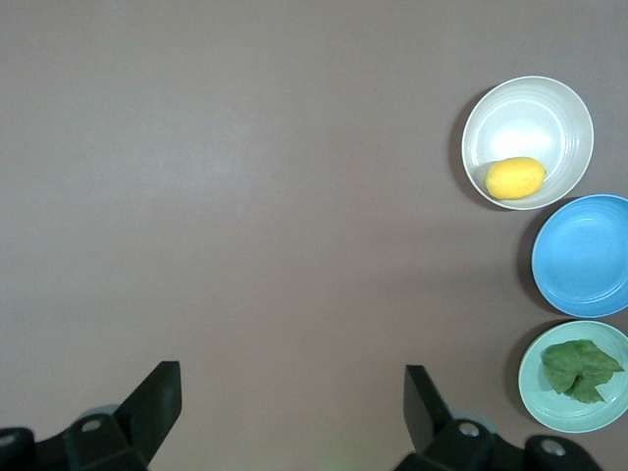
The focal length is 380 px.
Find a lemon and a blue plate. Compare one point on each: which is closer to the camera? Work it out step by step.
Lemon: at (515, 177), depth ≈ 54.0 cm
Blue plate: at (581, 244), depth ≈ 60.6 cm
Comparison: 54.0 < 60.6
Answer: lemon
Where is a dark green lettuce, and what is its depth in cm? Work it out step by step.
Pixel: (576, 367)
Opposite edges: (546, 348), (601, 384)
Size in the image = sqrt((601 - 546)^2 + (384 - 348)^2) = 66 px
Actual size ≈ 10.2 cm
Depth = focal length * actual size / size in the image = 380 * 10.2 / 66 = 58.7 cm
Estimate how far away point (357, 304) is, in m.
0.638
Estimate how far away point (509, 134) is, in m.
0.588
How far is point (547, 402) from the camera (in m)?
0.644
